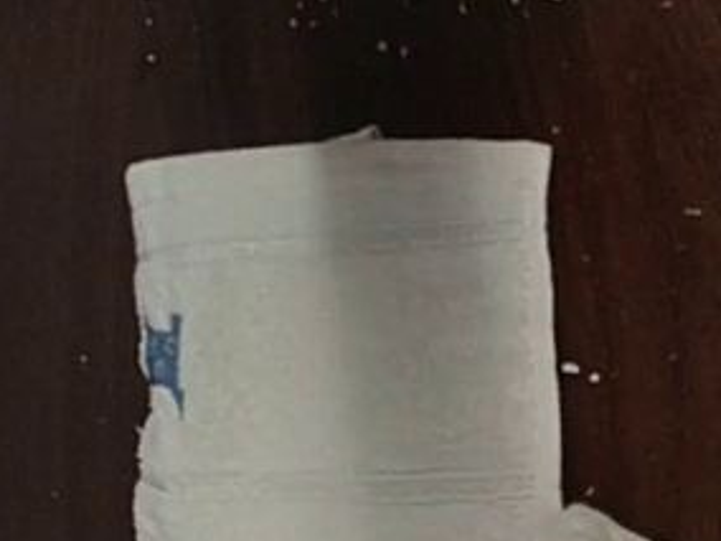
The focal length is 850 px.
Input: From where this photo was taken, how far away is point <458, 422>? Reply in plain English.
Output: Point <458, 422> sits 22.4 centimeters from the camera.
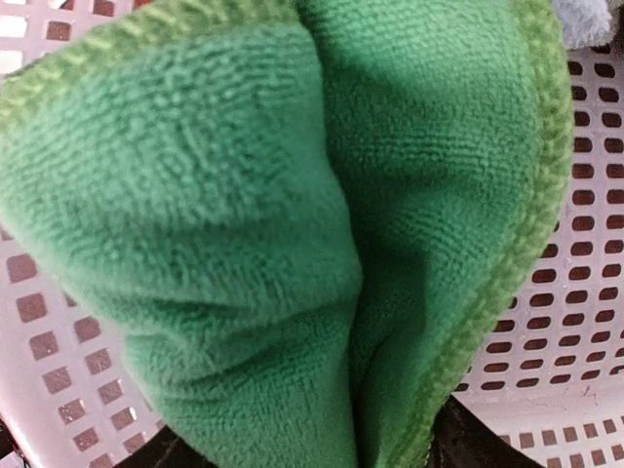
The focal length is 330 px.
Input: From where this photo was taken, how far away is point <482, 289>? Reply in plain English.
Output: Point <482, 289> sits 6.1 centimeters from the camera.
